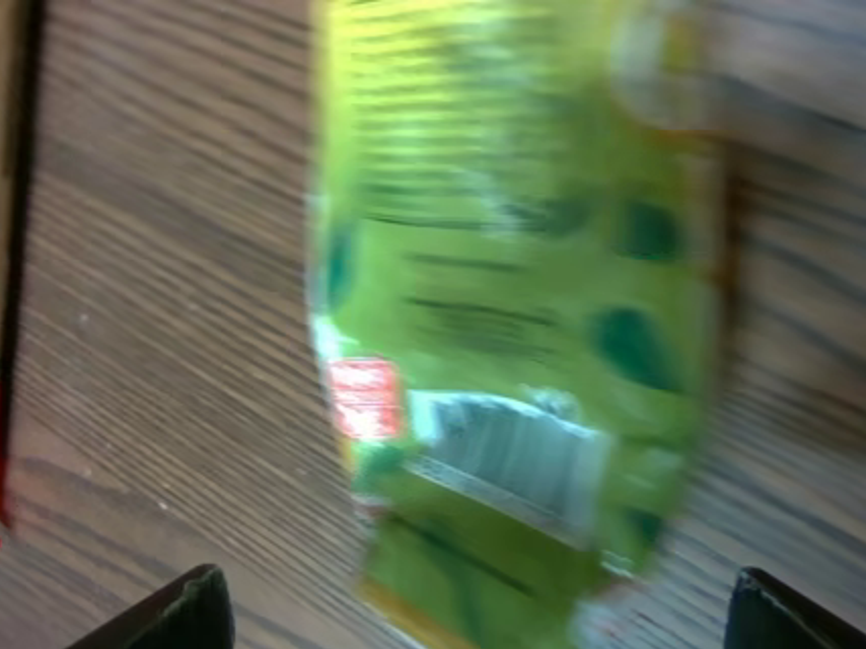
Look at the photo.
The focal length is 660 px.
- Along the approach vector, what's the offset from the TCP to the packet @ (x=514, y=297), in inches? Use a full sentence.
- Only counting the approach direction, the packet @ (x=514, y=297) is forward of the fingertip plane by 0.6 in.
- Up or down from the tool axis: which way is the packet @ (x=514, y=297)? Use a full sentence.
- For pointing at the packet @ (x=514, y=297), the required vertical shift in the gripper's frame is up.
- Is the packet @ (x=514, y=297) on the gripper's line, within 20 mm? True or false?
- False
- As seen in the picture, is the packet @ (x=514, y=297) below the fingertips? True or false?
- False.
